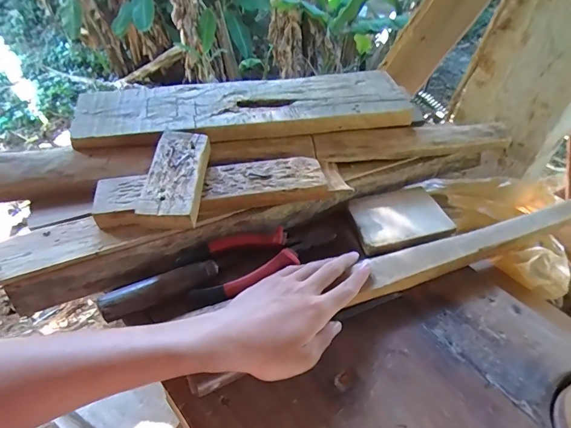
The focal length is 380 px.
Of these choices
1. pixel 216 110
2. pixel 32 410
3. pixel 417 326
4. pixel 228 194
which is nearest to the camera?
pixel 32 410

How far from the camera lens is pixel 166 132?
0.483 m

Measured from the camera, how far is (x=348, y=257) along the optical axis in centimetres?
43.8

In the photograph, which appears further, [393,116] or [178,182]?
[393,116]

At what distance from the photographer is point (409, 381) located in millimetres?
368

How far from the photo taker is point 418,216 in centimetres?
50.2

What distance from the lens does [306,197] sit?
0.474m

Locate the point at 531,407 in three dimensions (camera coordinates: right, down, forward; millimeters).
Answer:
(227, 178, 354)

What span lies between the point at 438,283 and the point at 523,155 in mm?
296

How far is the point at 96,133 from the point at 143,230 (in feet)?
0.512

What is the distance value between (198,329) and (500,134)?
0.482m

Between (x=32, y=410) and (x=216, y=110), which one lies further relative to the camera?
(x=216, y=110)

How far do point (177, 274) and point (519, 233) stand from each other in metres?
0.403

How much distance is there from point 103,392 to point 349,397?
21.6 cm

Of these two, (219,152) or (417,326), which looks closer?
(417,326)

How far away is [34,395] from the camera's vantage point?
29.1 cm

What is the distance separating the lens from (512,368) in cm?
37.8

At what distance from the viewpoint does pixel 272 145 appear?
521mm

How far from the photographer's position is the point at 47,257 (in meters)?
0.418

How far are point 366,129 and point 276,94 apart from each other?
13.7 cm

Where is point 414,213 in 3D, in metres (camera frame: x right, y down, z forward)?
(0.170, -0.001, 0.505)

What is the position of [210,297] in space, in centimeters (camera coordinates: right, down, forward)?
(-8.1, 9.0, 41.5)

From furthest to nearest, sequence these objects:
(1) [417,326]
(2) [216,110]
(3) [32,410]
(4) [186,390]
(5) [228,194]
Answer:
(2) [216,110] > (5) [228,194] > (1) [417,326] > (4) [186,390] > (3) [32,410]
